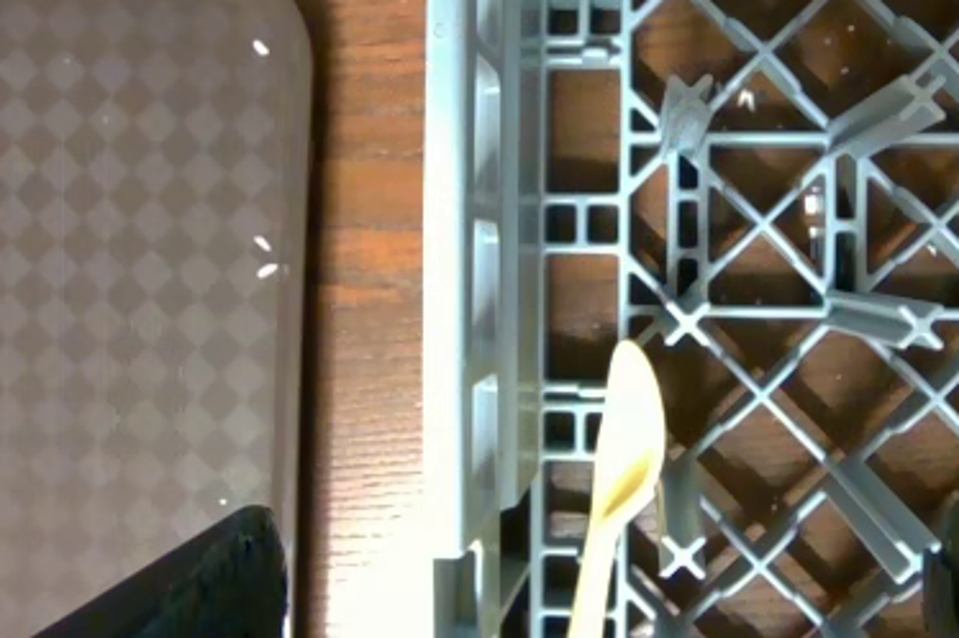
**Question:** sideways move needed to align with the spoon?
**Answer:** From here, 10 millimetres to the right.

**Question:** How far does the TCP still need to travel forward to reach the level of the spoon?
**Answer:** 133 millimetres more.

